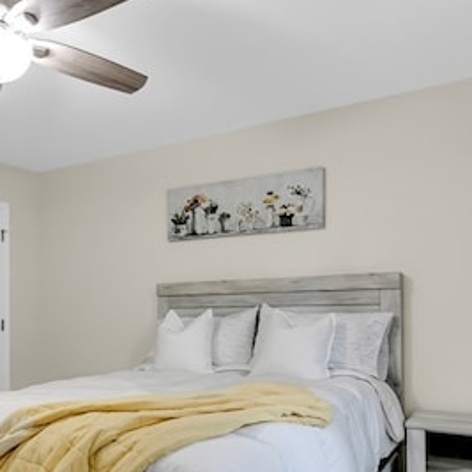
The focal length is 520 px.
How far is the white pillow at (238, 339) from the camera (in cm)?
316.8
